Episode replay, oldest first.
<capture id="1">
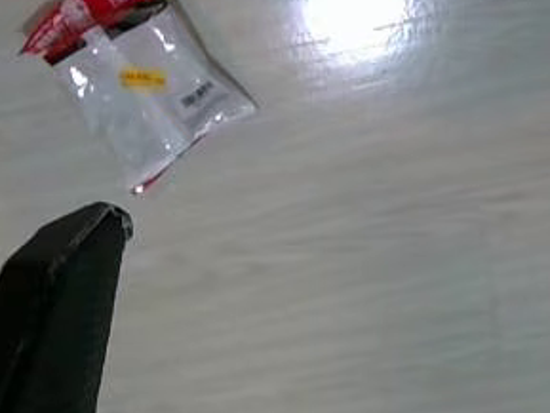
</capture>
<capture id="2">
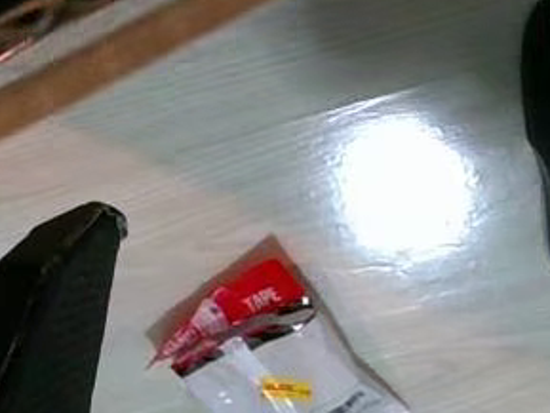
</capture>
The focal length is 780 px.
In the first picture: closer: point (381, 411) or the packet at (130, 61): the packet at (130, 61)
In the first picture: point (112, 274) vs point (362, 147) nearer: point (112, 274)
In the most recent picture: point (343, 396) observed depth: 542 mm
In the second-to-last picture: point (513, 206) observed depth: 656 mm
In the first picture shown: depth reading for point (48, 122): 634 mm
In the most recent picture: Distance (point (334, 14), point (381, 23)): 29 mm
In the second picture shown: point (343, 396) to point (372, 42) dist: 243 mm
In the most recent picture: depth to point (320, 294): 527 mm
